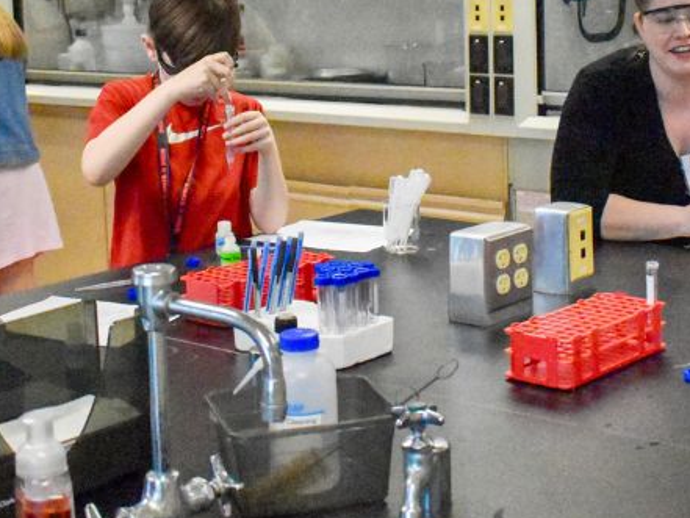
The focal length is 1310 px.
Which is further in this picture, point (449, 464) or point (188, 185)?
point (188, 185)

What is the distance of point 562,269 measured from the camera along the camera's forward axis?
7.41 ft

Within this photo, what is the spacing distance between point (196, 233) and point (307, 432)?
4.41 ft

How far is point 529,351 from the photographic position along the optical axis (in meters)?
1.83

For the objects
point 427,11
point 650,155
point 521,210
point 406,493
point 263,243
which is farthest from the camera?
point 427,11

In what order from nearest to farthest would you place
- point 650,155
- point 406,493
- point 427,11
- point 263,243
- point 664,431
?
point 406,493 < point 664,431 < point 263,243 < point 650,155 < point 427,11

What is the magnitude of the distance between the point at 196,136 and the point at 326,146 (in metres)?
2.07

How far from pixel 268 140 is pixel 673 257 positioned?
2.75 feet

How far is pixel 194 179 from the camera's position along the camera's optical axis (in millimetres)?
2677

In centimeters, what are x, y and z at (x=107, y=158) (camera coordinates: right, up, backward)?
(-45, 19, -254)

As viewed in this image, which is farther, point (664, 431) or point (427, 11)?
point (427, 11)

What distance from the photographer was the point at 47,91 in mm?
5549

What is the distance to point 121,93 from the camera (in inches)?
104

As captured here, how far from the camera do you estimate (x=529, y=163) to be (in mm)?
4211

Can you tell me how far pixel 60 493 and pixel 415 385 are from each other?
0.70m

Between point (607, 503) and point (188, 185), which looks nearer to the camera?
point (607, 503)

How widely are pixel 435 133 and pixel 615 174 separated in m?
1.73

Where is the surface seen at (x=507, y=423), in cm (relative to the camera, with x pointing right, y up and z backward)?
(21, -21, -170)

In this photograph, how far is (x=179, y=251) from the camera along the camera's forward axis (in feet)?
8.84

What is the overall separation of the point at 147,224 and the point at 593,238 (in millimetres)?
885

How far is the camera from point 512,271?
217 cm

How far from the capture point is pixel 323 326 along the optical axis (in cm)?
196

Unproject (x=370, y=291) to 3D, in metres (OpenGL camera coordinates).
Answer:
(0.04, -0.05, -2.02)
